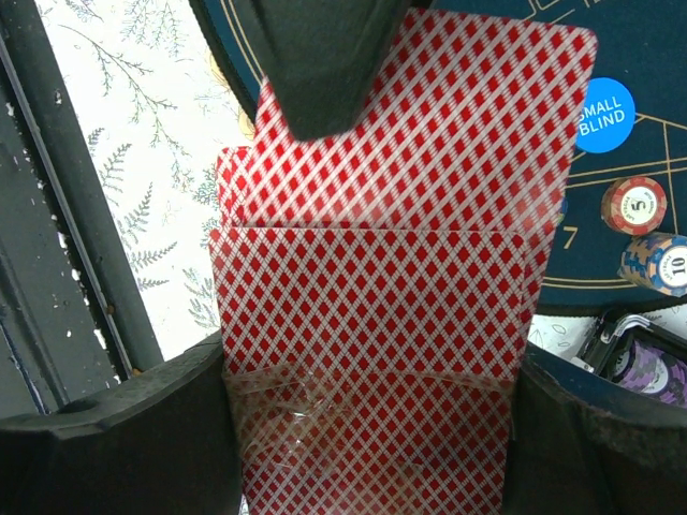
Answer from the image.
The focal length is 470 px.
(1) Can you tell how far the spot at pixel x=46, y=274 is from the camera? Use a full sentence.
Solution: Looking through the camera, the spot at pixel x=46, y=274 is about 33.2 cm away.
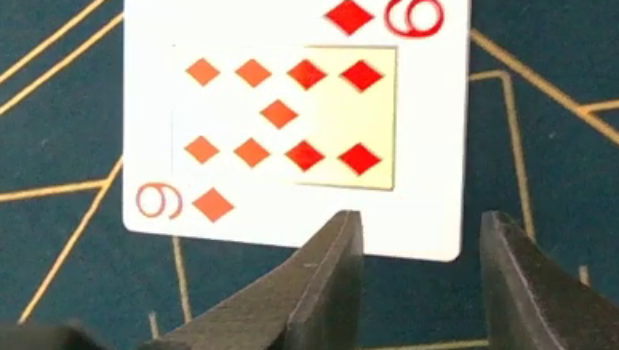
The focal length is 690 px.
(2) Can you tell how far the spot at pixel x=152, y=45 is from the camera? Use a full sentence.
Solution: Looking through the camera, the spot at pixel x=152, y=45 is about 18.0 cm away.
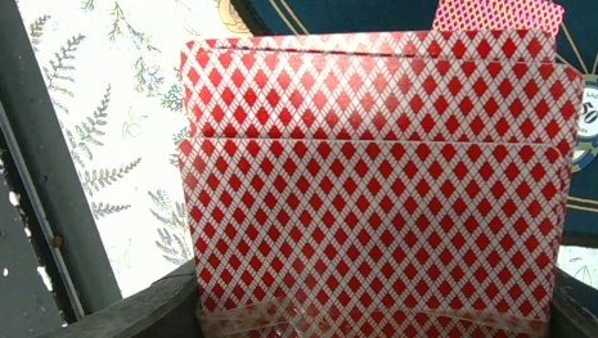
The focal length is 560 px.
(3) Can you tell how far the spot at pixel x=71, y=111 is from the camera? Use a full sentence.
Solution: Looking through the camera, the spot at pixel x=71, y=111 is about 32.5 cm away.
